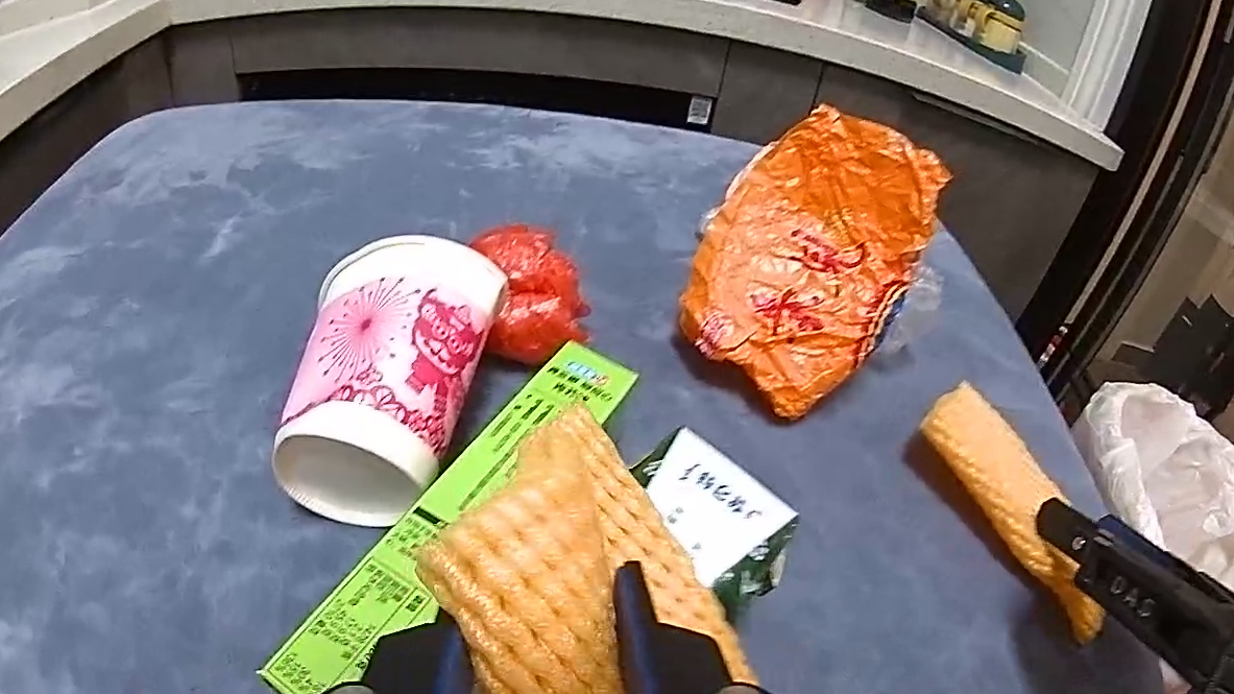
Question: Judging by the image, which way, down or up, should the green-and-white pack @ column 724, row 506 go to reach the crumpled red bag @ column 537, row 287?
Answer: up

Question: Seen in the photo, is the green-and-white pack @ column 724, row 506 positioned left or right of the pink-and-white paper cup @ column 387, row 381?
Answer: right

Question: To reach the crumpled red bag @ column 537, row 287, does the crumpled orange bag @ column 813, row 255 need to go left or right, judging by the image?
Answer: left

